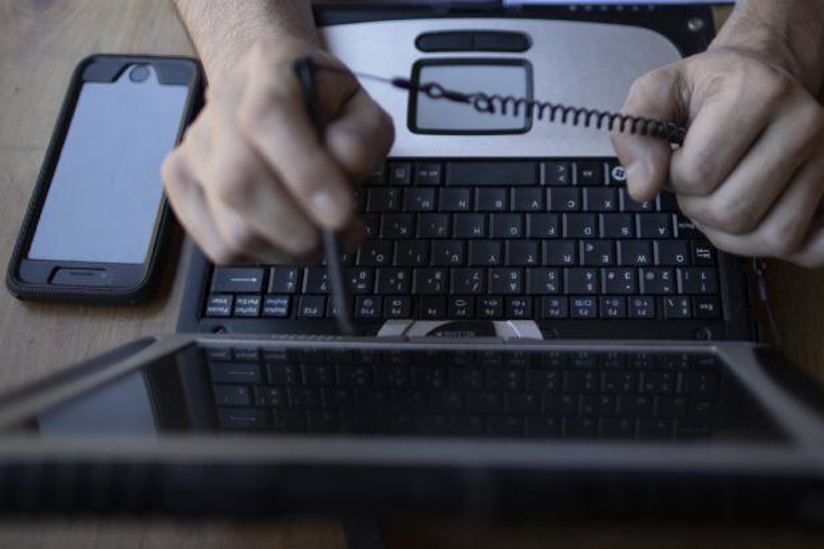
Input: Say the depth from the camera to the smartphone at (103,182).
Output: 60.4cm
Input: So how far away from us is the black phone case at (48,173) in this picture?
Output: 60.6cm
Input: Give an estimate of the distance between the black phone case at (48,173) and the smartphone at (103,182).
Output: 2.9cm
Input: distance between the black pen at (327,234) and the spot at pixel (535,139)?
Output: 14.8cm
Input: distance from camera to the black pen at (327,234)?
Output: 50.0cm
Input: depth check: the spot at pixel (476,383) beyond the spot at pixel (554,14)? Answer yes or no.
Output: No
